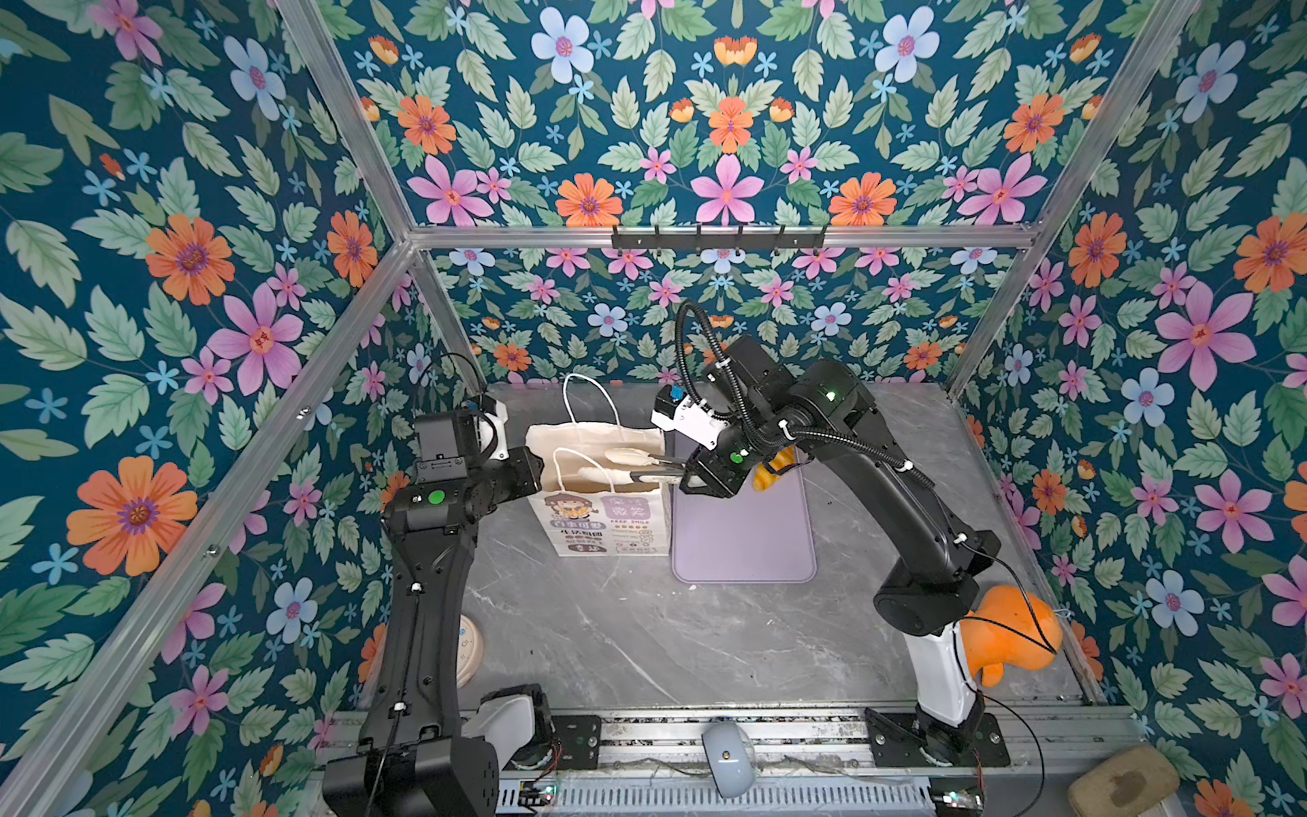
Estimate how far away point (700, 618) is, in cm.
88.3
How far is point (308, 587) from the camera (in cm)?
74.2
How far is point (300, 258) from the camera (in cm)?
72.2
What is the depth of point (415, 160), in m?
0.855
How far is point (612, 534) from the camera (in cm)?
86.0
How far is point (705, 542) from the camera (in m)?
0.962
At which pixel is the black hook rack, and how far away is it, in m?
(621, 239), 0.932 m
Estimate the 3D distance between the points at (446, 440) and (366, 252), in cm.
54.1
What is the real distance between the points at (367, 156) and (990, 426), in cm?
133.6
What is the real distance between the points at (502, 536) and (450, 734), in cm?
59.9
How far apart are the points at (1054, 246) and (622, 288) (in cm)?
83.8
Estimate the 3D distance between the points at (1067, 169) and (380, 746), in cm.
122.5
